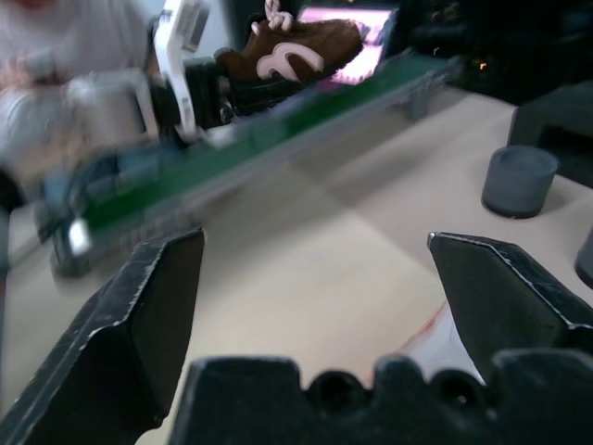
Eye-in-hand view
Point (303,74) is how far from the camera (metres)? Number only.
0.331
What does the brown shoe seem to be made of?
Suede or a similar soft material
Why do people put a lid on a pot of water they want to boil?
To trap heat so it boils faster
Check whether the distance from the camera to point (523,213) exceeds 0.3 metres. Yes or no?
Yes
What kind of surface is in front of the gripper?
It is a plain, pale beige tabletop or similar flat surface.
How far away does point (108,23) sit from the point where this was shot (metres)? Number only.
0.964
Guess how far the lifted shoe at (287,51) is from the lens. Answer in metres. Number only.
0.324
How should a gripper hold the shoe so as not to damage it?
Grip it gently, without crushing it
